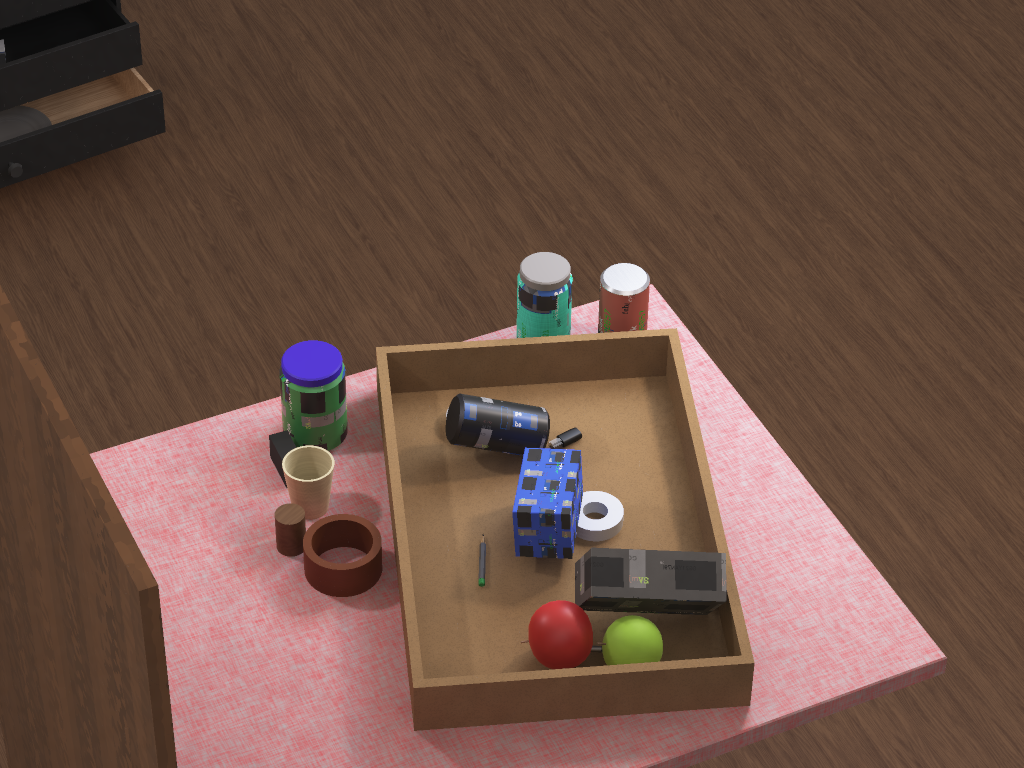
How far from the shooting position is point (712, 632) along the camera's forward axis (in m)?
3.431

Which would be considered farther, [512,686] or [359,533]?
[359,533]

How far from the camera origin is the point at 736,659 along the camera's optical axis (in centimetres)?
330.1

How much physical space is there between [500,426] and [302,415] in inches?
10.02

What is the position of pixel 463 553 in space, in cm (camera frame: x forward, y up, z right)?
(352.6, -21.2, -6.1)

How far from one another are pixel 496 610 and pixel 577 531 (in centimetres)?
16.4

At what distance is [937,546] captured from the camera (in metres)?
4.682

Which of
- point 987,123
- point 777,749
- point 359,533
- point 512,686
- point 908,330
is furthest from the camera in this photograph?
point 987,123

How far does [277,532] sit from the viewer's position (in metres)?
3.505

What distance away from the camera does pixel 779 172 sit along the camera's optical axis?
5429mm

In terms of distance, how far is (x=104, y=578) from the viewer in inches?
112.44

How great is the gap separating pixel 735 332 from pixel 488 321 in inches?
17.54

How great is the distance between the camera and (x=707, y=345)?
5052 mm

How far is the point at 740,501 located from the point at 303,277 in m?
1.748

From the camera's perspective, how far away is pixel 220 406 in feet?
16.132

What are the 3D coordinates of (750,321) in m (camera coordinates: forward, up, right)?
(5.102, 0.113, 0.431)

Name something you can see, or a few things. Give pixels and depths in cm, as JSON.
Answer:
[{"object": "cup", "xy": [309, 479], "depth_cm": 358.8}]

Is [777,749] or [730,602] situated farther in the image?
[777,749]
